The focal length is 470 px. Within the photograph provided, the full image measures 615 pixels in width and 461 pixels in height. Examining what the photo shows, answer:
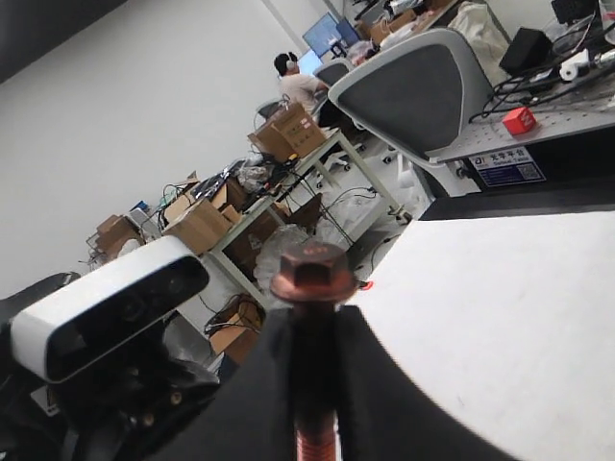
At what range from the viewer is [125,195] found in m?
3.840

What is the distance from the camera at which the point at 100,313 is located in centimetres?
20.0

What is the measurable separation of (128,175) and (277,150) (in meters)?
1.709

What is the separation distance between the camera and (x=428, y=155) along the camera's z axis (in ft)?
5.120

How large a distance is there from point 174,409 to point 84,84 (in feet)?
13.492

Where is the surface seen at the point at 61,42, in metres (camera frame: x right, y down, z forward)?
(-1.947, -1.312, 3.718)

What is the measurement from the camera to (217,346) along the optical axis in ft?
9.051

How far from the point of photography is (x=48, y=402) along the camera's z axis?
0.726 feet

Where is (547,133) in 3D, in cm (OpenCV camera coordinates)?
(35.9, -11.8, 72.2)

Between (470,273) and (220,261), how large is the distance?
203.2 centimetres

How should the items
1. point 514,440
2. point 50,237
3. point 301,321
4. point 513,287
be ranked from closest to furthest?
point 301,321 < point 514,440 < point 513,287 < point 50,237

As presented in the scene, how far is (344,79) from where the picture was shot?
4.564ft

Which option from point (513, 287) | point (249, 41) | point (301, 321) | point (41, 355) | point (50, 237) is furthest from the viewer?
point (249, 41)

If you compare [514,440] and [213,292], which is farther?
[213,292]

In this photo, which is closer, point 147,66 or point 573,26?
point 573,26

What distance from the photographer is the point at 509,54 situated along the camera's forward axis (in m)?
0.950

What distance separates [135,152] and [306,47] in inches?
76.25

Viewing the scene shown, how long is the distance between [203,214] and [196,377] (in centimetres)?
235.4

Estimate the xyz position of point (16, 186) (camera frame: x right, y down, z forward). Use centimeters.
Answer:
(-219.9, -17.7, 355.4)

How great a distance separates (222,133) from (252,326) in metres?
2.000

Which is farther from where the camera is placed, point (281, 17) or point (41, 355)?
point (281, 17)

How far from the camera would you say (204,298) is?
296.7 cm

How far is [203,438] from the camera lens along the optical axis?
71 mm
